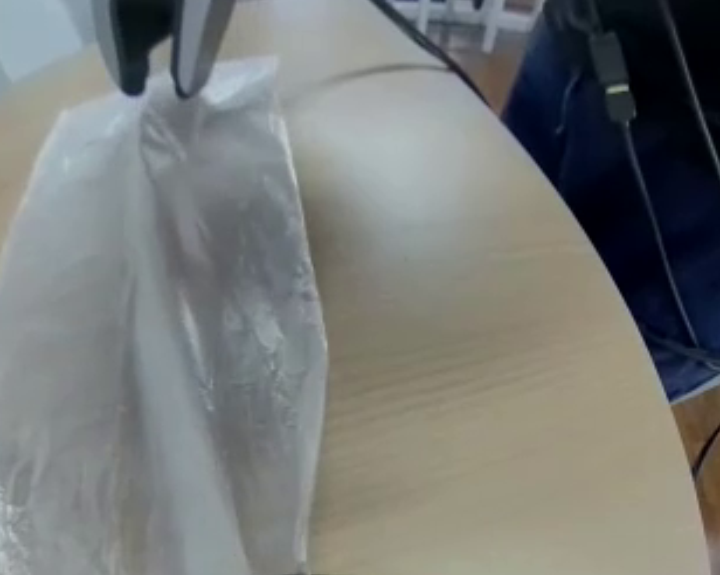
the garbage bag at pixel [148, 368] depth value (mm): 145
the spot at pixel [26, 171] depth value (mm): 242
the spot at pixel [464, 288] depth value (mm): 180
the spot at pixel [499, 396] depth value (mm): 149
